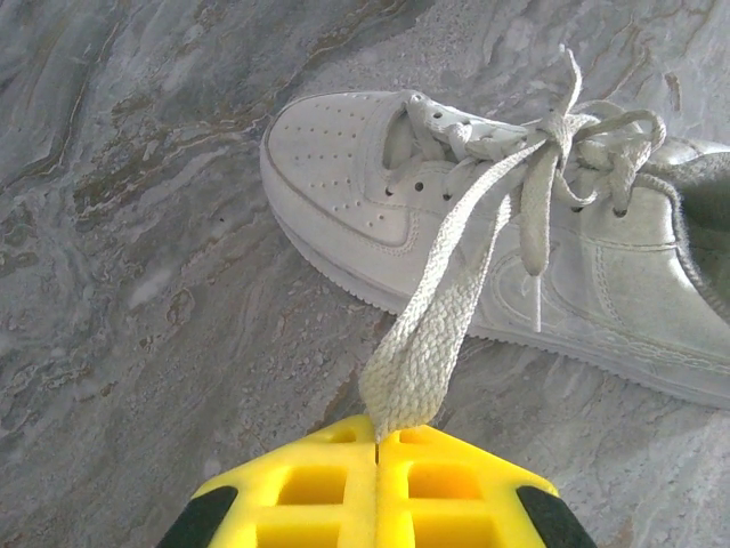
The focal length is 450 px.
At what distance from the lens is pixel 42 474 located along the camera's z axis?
0.258 metres

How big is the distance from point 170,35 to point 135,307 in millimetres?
202

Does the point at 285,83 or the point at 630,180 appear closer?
the point at 630,180

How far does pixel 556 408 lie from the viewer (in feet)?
0.708

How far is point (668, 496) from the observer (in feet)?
0.651

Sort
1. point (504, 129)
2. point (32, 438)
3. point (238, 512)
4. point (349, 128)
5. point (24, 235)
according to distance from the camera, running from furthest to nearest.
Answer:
point (24, 235) > point (32, 438) > point (349, 128) > point (504, 129) > point (238, 512)

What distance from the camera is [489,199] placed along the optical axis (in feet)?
0.403

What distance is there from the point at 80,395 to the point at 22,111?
0.742ft

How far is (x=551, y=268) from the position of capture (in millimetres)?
159

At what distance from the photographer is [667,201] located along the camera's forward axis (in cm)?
12.9

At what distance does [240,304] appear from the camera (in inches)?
10.27

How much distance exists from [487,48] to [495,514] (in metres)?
0.279

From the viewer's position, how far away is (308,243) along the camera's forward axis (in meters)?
0.231

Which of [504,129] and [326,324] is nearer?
[504,129]

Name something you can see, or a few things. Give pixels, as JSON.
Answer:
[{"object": "shoe", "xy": [479, 228]}]

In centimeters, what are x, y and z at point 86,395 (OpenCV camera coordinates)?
(-17.0, 7.2, 26.5)

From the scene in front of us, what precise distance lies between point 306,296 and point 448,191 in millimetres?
112

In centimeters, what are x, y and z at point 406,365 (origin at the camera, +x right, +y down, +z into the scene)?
(0.6, 1.6, 7.8)
